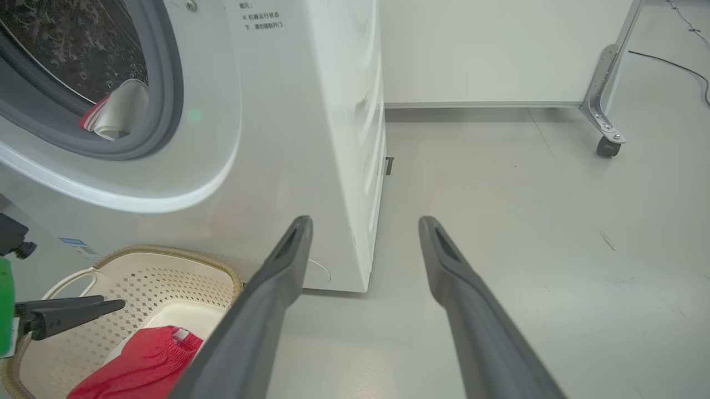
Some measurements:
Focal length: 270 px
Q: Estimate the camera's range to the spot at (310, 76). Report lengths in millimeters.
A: Roughly 226mm
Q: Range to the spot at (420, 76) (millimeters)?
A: Roughly 793mm
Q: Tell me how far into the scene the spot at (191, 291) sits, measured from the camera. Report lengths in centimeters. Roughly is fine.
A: Roughly 50cm
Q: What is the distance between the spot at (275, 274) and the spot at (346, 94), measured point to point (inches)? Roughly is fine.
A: Roughly 11in
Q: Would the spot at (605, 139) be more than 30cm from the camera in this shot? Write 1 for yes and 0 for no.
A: 1
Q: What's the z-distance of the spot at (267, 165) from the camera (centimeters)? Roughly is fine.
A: Roughly 30cm
